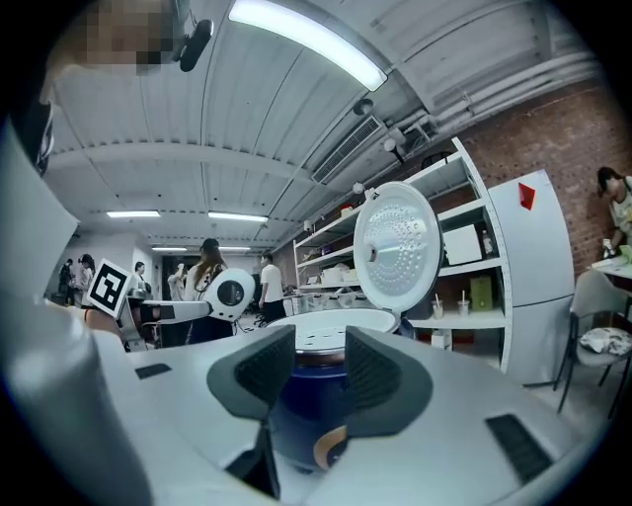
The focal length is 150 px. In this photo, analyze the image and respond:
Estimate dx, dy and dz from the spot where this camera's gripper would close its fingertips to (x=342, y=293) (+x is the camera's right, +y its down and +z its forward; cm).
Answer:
(30.2, 46.7, 181.0)

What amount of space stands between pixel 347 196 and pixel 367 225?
235.1 cm

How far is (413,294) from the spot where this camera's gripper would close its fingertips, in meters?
0.21

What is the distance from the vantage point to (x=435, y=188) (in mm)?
1255

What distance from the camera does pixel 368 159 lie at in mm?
1719

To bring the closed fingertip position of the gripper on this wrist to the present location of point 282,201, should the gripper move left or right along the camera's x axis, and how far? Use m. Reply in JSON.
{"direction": "left", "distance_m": 0.792}

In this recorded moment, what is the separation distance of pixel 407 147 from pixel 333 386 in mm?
2377

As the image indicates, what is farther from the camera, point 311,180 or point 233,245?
point 233,245

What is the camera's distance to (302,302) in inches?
101.09

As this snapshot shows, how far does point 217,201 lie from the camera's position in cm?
259.0

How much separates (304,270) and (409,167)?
2.66 meters

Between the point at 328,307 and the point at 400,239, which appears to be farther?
the point at 328,307

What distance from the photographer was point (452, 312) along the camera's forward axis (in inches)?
38.55

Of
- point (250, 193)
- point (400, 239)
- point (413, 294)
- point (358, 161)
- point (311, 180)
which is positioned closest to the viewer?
point (413, 294)

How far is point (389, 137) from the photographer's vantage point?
4.453ft

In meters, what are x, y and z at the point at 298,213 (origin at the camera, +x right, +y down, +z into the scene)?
(-0.550, -1.036, 3.781)

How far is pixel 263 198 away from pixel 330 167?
63.25 inches

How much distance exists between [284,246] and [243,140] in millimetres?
3738

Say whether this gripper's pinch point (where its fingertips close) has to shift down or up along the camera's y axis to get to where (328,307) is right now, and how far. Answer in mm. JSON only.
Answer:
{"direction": "down", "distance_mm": 701}

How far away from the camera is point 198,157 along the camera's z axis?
1353 millimetres

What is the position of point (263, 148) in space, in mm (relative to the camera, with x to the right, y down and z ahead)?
(-764, -1417, 1693)

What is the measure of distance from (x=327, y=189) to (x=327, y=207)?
0.36 meters

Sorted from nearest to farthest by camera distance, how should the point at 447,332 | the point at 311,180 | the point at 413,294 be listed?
1. the point at 413,294
2. the point at 447,332
3. the point at 311,180

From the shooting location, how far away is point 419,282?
0.22 m

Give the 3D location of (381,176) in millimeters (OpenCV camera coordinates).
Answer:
(914, -1144, 1965)

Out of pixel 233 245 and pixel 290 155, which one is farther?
pixel 233 245

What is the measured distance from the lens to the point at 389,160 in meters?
1.73
